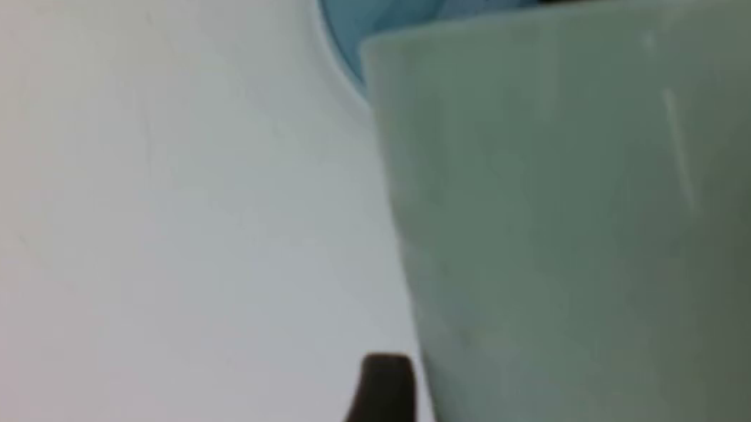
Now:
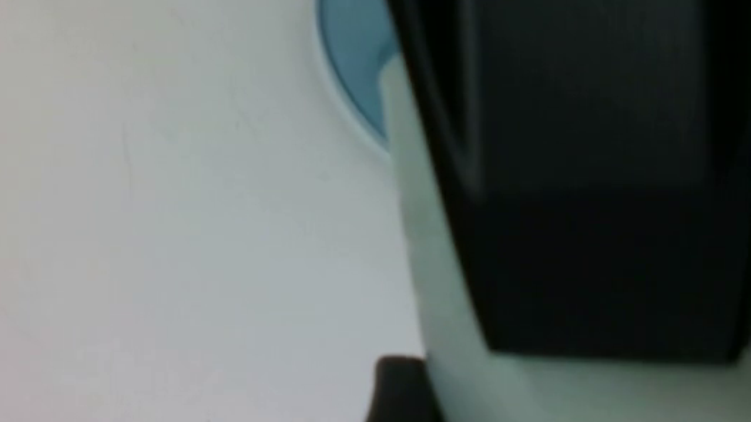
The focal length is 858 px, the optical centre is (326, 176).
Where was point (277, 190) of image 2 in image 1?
[288, 144]
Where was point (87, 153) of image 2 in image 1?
[112, 107]
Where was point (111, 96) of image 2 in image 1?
[133, 54]
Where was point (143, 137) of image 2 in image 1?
[163, 93]
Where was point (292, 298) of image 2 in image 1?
[304, 243]
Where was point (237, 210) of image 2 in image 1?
[251, 162]
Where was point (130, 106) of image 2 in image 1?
[150, 64]
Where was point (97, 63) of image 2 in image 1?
[119, 23]
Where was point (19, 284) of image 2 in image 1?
[54, 226]
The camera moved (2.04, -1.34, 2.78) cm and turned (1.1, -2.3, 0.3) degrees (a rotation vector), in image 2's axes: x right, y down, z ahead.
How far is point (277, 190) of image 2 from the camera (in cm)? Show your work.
Same point in image 1: (288, 144)
Lens distortion: small
With the camera's turn undone = (288, 144) rotated by (-1.1, 2.3, -0.3) degrees = (322, 161)
Disparity in x = 322 - 277 = 45 px
Pixels from centre = 322 - 326 = -4 px
Depth = (focal length * move right - pixels from centre * move ahead) / disparity = (858 * 2.04 - (-4) * 2.78) / 45 = (1750.32 - (-11.12)) / 45 = 1761.44 / 45 = 39.1 cm
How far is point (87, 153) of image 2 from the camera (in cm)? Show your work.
Same point in image 1: (112, 107)
Lens distortion: small
With the camera's turn undone = (112, 107) rotated by (-1.1, 2.3, -0.3) degrees = (148, 125)
Disparity in x = 148 - 87 = 61 px
Pixels from centre = 148 - 326 = -178 px
Depth = (focal length * move right - pixels from centre * move ahead) / disparity = (858 * 2.04 - (-178) * 2.78) / 61 = (1750.32 - (-494.84)) / 61 = 2245.16 / 61 = 36.8 cm
